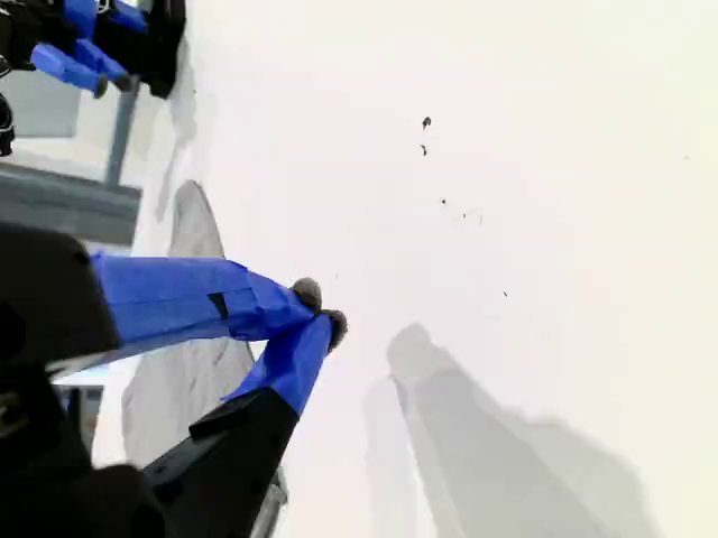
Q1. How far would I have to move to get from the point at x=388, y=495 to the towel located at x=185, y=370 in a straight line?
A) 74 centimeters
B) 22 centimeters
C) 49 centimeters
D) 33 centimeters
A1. B

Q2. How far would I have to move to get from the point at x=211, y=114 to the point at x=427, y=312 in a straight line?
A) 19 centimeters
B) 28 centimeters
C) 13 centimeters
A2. B

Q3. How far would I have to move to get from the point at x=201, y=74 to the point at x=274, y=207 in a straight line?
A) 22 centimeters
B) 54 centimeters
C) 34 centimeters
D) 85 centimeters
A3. A

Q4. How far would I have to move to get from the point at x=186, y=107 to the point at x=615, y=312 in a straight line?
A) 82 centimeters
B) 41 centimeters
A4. B

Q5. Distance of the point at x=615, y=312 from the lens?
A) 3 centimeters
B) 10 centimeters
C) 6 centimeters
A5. B

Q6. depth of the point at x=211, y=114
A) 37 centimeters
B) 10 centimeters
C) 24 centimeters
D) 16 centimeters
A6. A

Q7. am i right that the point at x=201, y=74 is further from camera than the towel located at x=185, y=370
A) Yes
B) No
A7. A

